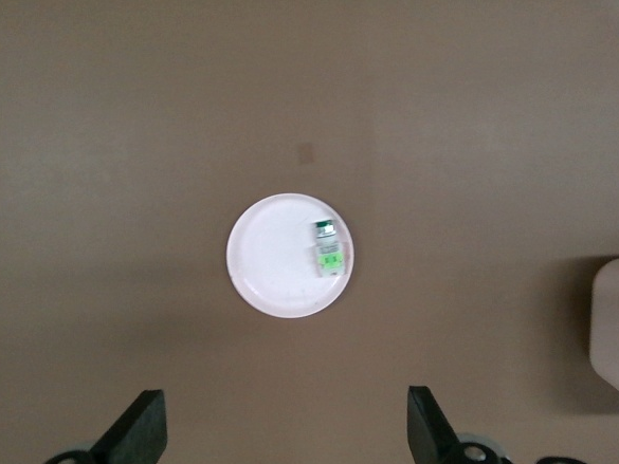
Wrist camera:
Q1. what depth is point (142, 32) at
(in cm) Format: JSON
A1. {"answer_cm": 58.5}

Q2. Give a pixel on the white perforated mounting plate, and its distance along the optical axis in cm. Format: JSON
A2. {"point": null, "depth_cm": null}

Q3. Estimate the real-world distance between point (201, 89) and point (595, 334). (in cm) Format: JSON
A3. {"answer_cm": 67.6}

